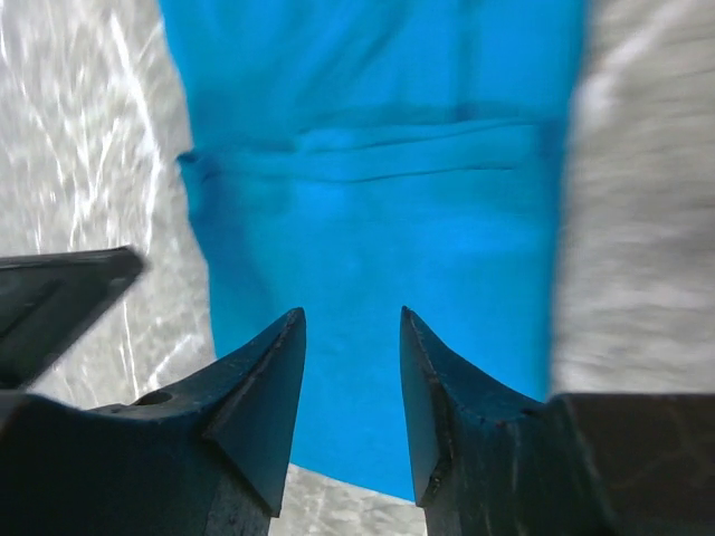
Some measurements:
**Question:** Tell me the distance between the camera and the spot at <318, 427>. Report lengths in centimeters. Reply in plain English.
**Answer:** The spot at <318, 427> has a depth from the camera of 28.7 cm.

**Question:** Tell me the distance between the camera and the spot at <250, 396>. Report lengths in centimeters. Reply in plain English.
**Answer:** The spot at <250, 396> has a depth from the camera of 8.4 cm.

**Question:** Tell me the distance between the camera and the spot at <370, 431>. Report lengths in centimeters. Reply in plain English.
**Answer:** The spot at <370, 431> has a depth from the camera of 26.9 cm.

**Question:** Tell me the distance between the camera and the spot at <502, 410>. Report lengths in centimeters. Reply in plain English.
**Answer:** The spot at <502, 410> has a depth from the camera of 6.8 cm.

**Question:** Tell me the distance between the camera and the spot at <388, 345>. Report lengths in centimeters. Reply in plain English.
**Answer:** The spot at <388, 345> has a depth from the camera of 24.6 cm.

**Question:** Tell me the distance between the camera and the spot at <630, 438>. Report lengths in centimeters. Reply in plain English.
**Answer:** The spot at <630, 438> has a depth from the camera of 3.1 cm.

